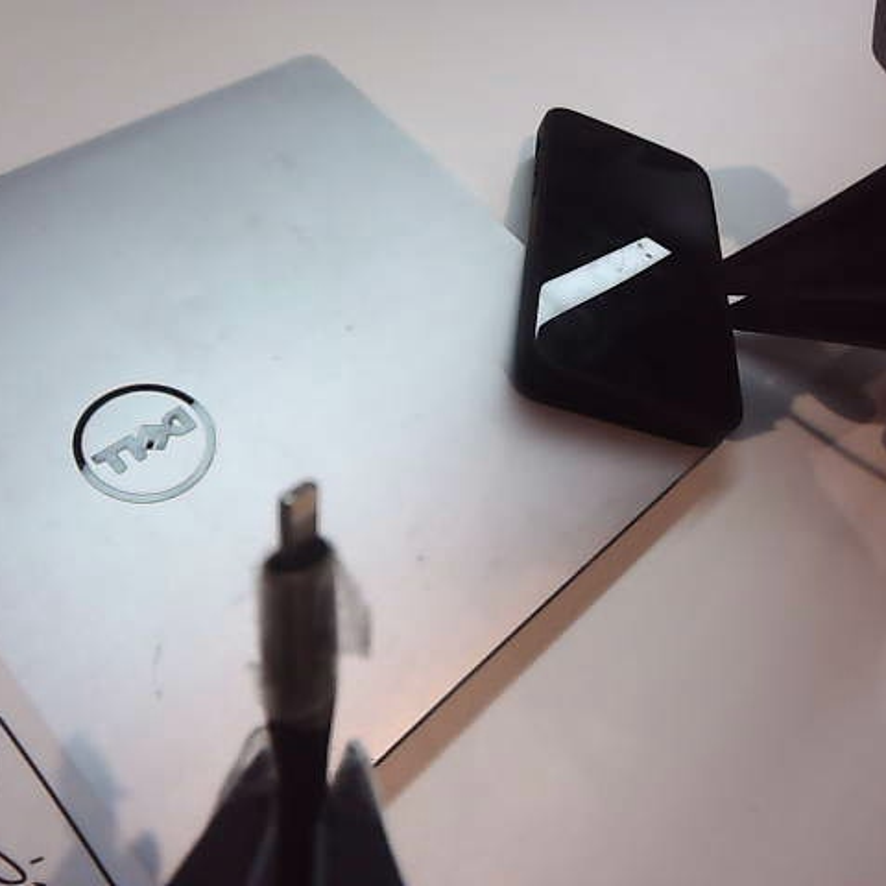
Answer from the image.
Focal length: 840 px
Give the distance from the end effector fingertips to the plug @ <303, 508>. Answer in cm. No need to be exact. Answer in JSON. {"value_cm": 16}
